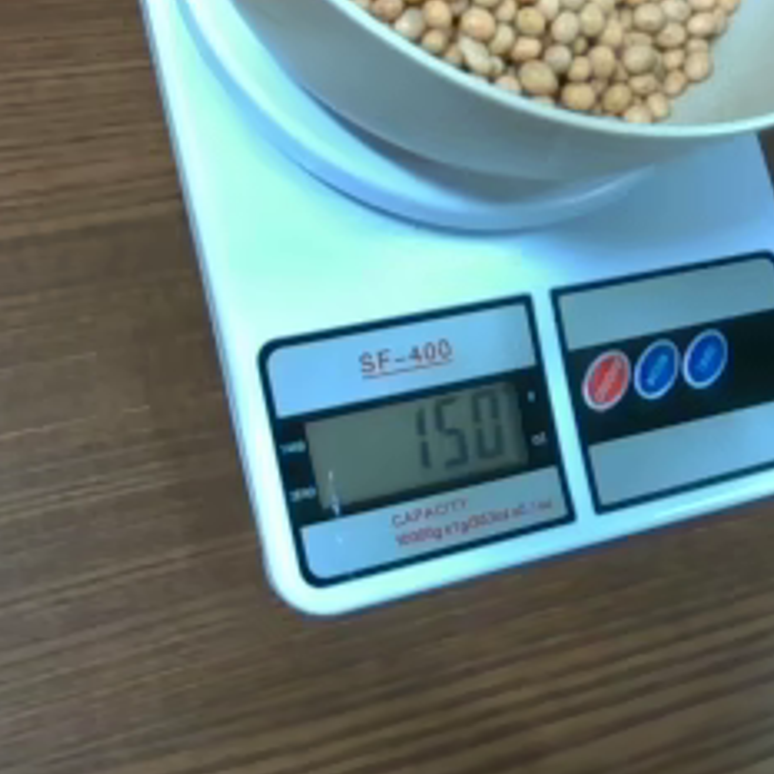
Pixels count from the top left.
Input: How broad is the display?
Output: Roughly 0.020 m
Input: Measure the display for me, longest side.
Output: Roughly 0.051 m
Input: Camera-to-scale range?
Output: Roughly 0.257 m
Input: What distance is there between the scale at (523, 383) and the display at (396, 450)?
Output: Roughly 0.035 m
